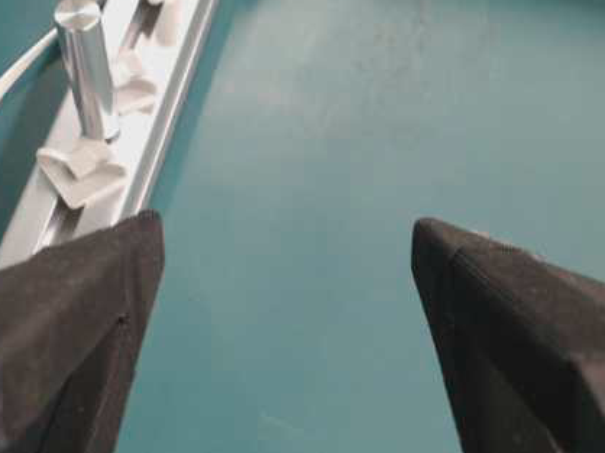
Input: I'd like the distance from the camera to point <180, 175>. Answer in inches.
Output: 12.2
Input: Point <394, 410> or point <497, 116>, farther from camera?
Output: point <497, 116>
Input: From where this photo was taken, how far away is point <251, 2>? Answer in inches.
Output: 13.7
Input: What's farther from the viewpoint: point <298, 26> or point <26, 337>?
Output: point <298, 26>
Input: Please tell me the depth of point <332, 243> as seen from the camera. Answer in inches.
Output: 11.9
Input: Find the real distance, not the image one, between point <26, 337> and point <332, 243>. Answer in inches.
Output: 8.3
